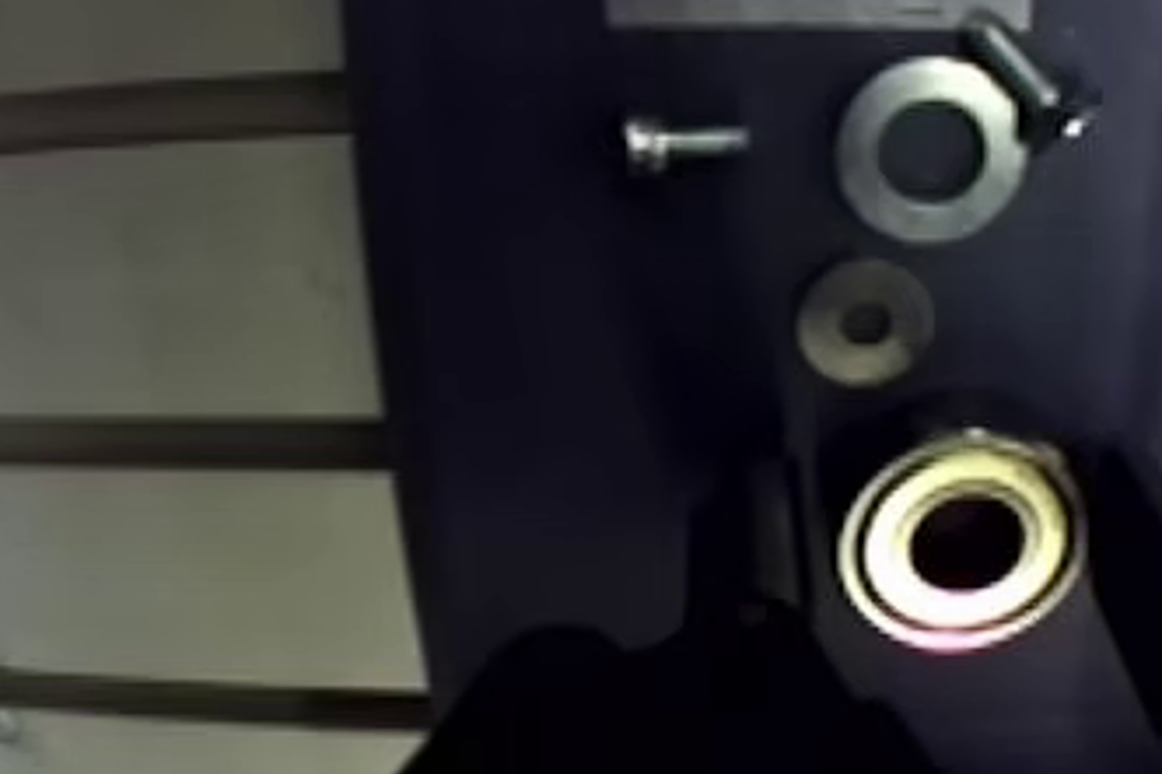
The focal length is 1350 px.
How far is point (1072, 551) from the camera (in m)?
0.176
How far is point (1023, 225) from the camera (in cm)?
16.6
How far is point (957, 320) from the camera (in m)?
0.172
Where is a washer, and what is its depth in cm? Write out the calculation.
Position in the image: (932, 78)
Edge pixels: (862, 218), (996, 85)
Size in pixels = √((996 - 862)² + (218 - 85)²) = 189 px
Actual size ≈ 2.3 cm
Depth = focal length · actual size / size in pixels = 1350 · 2.3 / 189 = 16.4 cm
